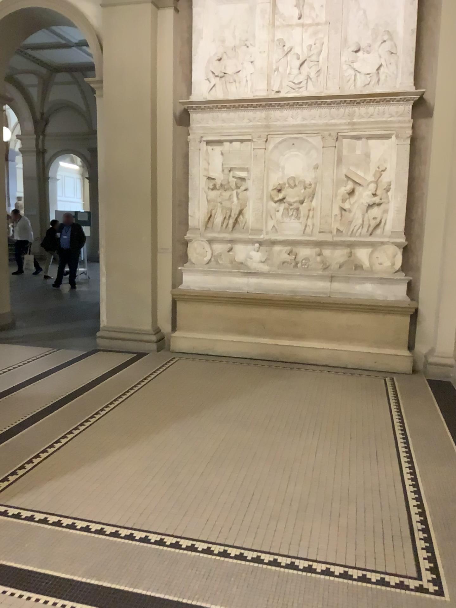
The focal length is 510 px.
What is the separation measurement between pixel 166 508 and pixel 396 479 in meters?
1.42

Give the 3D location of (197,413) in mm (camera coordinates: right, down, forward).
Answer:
(-259, 902, 4129)

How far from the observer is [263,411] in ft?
13.8

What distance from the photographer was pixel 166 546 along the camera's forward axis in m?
2.44

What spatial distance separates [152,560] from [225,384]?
256 cm

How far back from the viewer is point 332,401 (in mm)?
4453

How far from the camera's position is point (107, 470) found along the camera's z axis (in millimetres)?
3143

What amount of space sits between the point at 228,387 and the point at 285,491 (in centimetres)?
188

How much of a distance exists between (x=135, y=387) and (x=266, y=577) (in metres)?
2.66

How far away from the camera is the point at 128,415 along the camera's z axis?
401 centimetres

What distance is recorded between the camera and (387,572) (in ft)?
7.49

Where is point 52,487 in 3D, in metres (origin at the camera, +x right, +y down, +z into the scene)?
(-1.02, 1.06, 2.93)

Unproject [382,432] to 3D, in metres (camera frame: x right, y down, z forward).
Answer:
(1.15, 0.98, 3.82)

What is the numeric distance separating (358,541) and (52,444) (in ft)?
6.88

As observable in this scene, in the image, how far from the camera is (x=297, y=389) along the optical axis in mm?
4762

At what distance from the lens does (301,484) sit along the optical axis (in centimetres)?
304

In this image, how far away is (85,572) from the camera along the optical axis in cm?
224
